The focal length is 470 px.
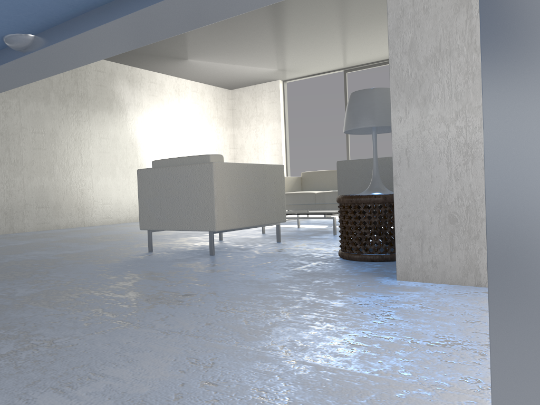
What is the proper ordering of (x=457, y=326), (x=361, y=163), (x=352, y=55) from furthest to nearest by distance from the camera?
(x=352, y=55)
(x=361, y=163)
(x=457, y=326)

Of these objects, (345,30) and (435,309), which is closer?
(435,309)

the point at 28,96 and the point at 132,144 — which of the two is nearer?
the point at 28,96

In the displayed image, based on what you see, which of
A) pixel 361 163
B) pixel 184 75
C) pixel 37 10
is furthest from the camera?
pixel 184 75

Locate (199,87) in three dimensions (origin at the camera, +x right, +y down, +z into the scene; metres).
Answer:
(-1.33, -2.16, 8.76)

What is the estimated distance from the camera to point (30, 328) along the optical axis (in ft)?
4.70

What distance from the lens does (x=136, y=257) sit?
307 centimetres

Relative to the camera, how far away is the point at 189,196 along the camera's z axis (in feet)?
10.0

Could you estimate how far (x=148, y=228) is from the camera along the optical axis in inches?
130

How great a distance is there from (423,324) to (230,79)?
788 cm

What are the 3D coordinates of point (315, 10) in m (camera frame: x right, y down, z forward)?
(0.53, -2.25, 5.48)

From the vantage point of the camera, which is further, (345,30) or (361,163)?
(345,30)

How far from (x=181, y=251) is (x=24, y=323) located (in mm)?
1765

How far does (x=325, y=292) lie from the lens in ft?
5.79

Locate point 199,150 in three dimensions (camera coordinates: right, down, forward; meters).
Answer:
(-1.32, -0.97, 8.72)

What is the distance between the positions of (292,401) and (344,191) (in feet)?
8.21

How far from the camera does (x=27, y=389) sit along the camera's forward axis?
3.18 feet

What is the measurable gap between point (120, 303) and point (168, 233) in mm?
3180

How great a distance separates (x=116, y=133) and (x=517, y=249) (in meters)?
7.31

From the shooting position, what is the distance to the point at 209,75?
8.29 metres

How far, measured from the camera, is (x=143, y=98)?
25.2 feet

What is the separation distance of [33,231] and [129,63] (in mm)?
2953

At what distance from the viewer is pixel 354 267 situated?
7.62ft
